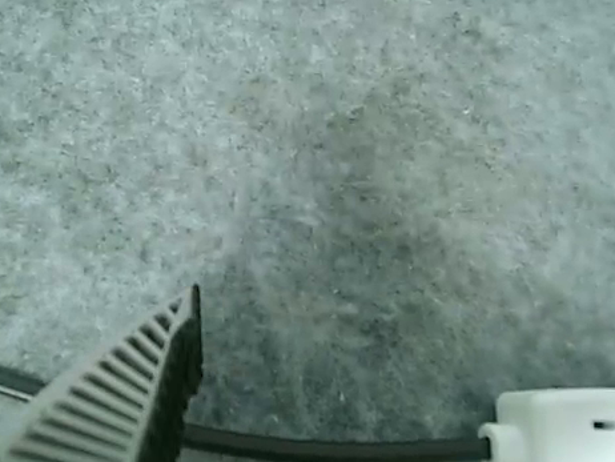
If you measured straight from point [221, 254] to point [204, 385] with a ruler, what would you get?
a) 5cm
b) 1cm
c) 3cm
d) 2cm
c)

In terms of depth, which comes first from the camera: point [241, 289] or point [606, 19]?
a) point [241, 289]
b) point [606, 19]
a)

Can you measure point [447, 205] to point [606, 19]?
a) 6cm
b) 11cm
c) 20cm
b)

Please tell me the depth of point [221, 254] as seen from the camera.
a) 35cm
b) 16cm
b)

